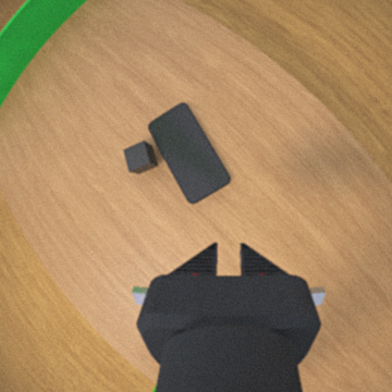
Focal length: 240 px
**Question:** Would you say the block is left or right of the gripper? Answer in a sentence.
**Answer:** In the photo, the block is found to the left of the gripper.

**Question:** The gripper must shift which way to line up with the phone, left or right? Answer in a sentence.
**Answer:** Measured against the claw, the phone lies left.

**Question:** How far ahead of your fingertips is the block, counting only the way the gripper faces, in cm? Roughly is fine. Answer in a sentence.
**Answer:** The remaining forward travel before the fingers are even with the block is 16 centimetres.

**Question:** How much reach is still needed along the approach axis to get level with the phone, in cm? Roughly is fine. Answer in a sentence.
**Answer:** Looking down the gripper's axis, the fingertips are behind the phone by 18 centimetres.

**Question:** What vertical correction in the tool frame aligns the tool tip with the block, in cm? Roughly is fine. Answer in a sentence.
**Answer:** In the gripper's own frame, the block's up/down displacement from the approach line is 3 centimetres up.

